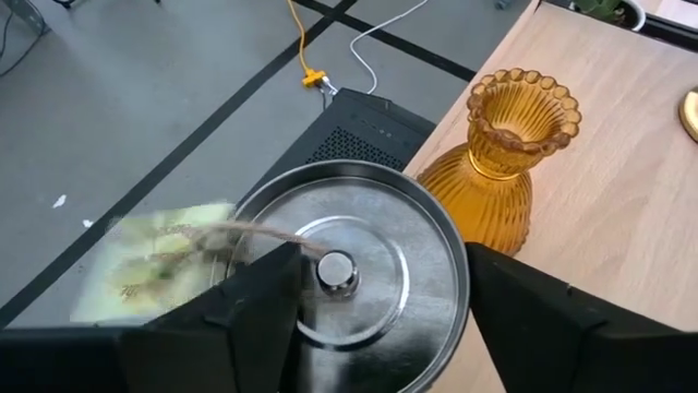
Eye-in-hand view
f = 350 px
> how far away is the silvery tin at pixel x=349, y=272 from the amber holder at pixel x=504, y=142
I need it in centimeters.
6.9 cm
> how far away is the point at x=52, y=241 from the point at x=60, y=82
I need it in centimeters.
80.5 cm
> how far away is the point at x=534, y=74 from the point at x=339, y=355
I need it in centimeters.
11.6 cm
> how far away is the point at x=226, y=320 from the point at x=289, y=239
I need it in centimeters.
4.7 cm
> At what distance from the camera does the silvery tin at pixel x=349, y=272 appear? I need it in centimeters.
That's 9.8 cm.
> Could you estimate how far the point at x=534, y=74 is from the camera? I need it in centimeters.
The depth is 12.7 cm.
